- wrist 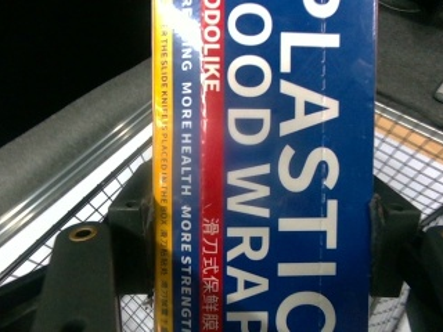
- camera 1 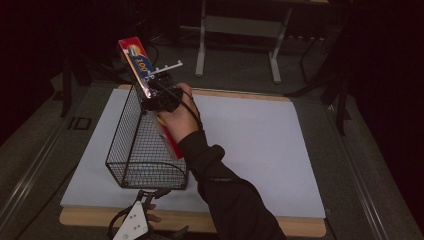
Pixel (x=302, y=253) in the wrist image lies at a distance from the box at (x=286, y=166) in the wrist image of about 0.019 m.
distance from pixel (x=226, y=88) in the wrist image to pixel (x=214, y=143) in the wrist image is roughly 0.011 m
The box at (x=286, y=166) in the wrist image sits 0.061 m from the camera.
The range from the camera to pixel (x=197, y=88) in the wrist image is 0.061 m.
